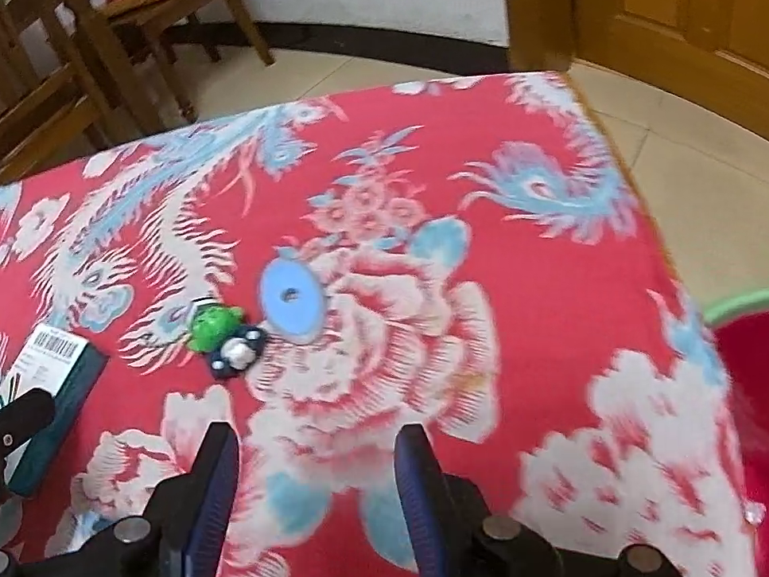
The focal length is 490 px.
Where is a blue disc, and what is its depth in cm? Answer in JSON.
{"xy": [293, 299], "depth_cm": 23.3}
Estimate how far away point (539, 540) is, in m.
0.071
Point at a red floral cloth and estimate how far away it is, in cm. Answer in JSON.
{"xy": [505, 303], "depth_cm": 20.0}
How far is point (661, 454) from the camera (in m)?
0.143
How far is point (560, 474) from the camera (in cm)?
15.3
